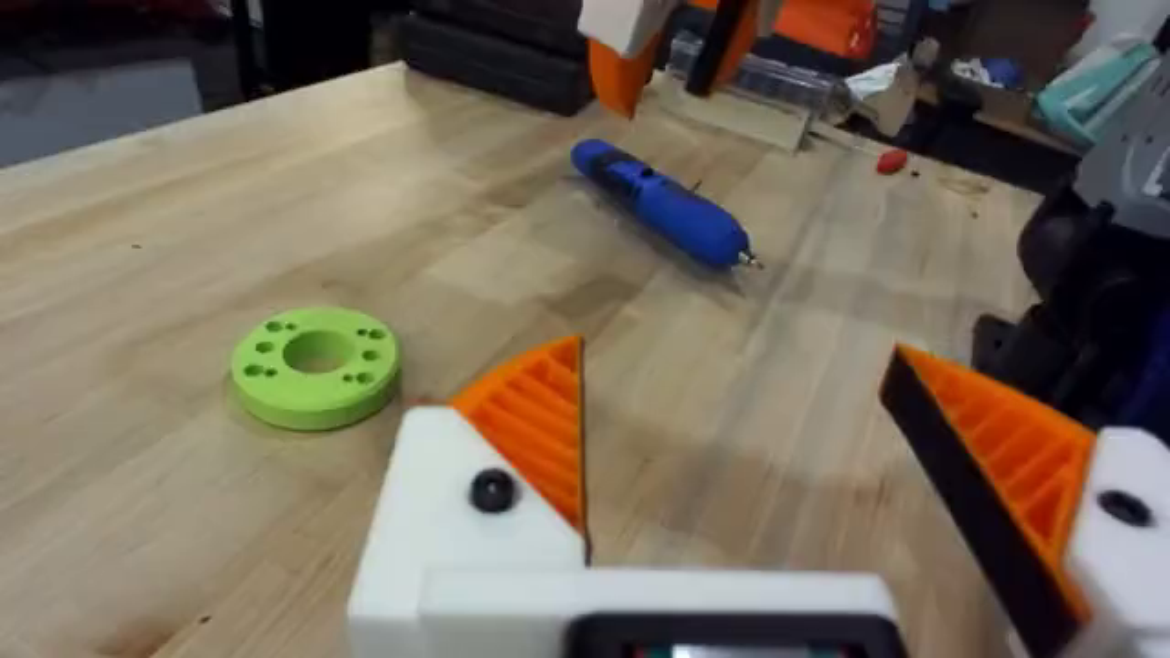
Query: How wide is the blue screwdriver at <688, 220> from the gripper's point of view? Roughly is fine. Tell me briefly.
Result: Roughly 0.04 m.
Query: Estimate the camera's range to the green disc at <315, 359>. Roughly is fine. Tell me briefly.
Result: Maybe 0.39 m.
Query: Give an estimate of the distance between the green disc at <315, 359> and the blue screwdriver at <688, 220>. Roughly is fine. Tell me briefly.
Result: Estimated: 0.31 m.
